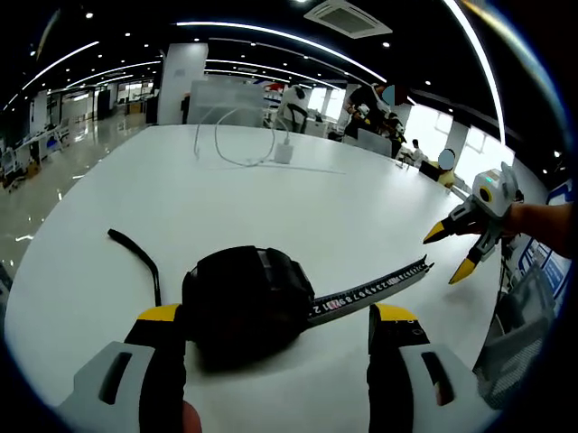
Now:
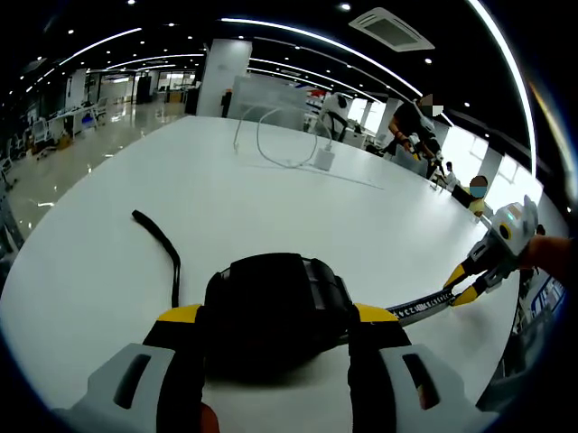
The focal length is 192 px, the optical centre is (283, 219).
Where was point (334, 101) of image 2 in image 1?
[292, 93]
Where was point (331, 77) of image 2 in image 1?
[289, 69]
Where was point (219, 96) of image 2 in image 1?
[179, 101]
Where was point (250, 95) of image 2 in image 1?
[208, 97]
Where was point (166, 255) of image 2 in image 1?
[144, 266]
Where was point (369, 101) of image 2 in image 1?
[329, 89]
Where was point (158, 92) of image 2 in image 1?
[118, 105]
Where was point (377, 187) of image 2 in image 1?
[340, 172]
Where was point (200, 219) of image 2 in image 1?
[170, 228]
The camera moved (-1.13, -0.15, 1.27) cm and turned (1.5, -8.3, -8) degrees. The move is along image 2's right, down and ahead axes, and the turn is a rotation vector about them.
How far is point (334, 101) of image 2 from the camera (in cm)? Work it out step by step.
Same point in image 1: (292, 93)
Lens distortion: too large to triangulate
Depth by eye ≈ 229.6 cm
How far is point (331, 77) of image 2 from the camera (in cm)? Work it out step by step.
Same point in image 1: (289, 69)
Lens distortion: too large to triangulate
Depth by eye ≈ 496.8 cm
